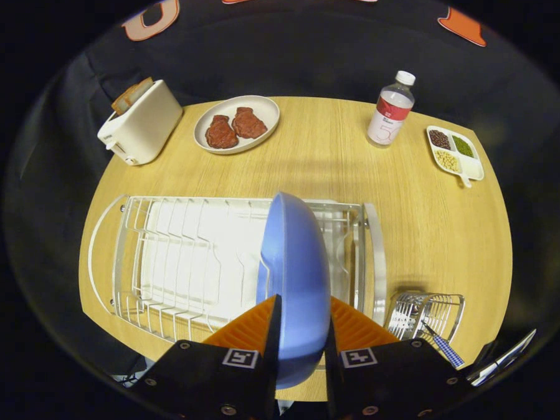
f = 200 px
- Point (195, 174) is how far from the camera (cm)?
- approximately 38.6 centimetres
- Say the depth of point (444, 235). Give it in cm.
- approximately 27.4 centimetres
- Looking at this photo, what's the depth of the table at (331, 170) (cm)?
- approximately 35.1 centimetres
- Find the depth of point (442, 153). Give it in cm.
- approximately 31.3 centimetres
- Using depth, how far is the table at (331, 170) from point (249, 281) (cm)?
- approximately 25.6 centimetres
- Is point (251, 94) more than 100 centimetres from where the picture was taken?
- no
